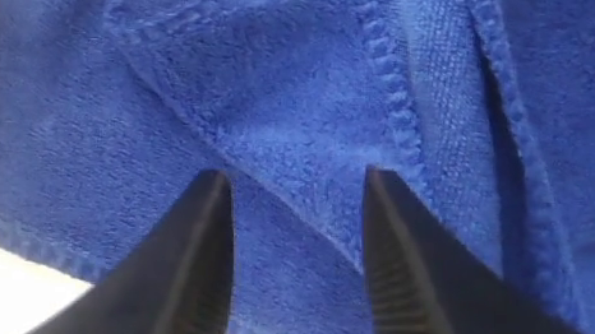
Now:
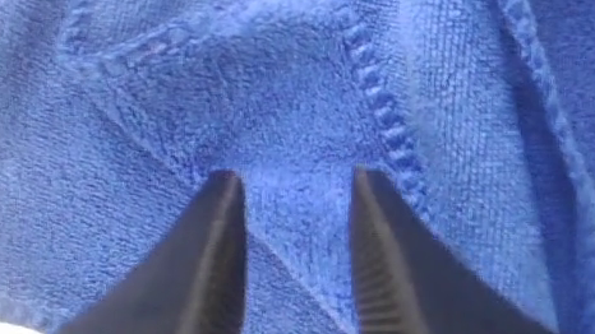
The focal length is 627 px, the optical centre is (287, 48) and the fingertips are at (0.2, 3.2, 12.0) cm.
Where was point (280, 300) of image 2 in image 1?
[281, 257]
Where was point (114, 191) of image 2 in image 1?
[140, 149]
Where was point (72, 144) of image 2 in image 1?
[106, 105]
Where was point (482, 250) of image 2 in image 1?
[464, 210]
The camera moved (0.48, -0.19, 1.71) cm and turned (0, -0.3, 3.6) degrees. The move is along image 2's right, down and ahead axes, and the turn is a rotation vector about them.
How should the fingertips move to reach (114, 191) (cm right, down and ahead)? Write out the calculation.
In image 1: (140, 149)
Lens distortion: small
Without the rotation = (140, 149) rotated by (0, 0.3, -3.6) degrees = (150, 158)
Disparity in x = 150 - 114 = 36 px
Pixels from centre = 150 - 287 = -137 px
Depth = (focal length × move right - pixels from centre × move ahead) / disparity = (627 × 0.48 - (-137) × 1.71) / 36 = (300.96 - (-234.27)) / 36 = 535.23 / 36 = 14.9 cm
Right of the camera = (x - centre x) × depth / focal length = (114 - 287) × 14.9 / 627 = -4.1 cm
Down from the camera = (y - centre y) × depth / focal length = (191 - 48) × 14.9 / 627 = 3.4 cm
From the fingertips = (right, down, depth) - fingertips = (-4.1, 3.4, 14.9) - (0.2, 3.2, 12.0) = (-4.3, 0.2, 2.9) cm
If I closed now, would that point be between the fingertips? no
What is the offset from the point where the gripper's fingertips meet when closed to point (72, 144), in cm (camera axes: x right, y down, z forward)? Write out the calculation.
In image 1: (106, 105)
Lens distortion: small
Without the rotation = (106, 105) rotated by (0, 0.3, -3.6) degrees = (113, 116)
Disparity in x = 113 - 72 = 41 px
Pixels from centre = 113 - 287 = -174 px
Depth = (focal length × move right - pixels from centre × move ahead) / disparity = (627 × 0.48 - (-174) × 1.71) / 41 = (300.96 - (-297.54)) / 41 = 598.5 / 41 = 14.6 cm
Right of the camera = (x - centre x) × depth / focal length = (72 - 287) × 14.6 / 627 = -5.0 cm
Down from the camera = (y - centre y) × depth / focal length = (144 - 48) × 14.6 / 627 = 2.2 cm
From the fingertips = (right, down, depth) - fingertips = (-5.0, 2.2, 14.6) - (0.2, 3.2, 12.0) = (-5.2, -1.0, 2.6) cm
If I closed now, would that point be between the fingertips? no
